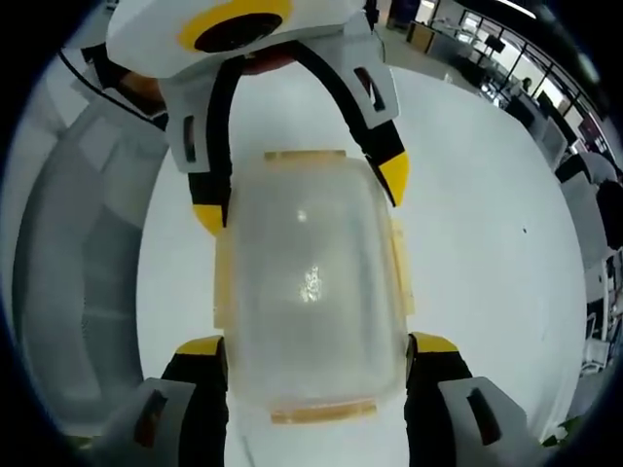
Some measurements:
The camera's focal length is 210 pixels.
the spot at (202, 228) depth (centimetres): 19.7
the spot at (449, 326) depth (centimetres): 17.2
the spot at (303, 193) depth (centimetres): 17.4
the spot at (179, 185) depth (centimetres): 21.4
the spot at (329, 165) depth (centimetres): 17.9
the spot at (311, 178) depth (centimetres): 17.7
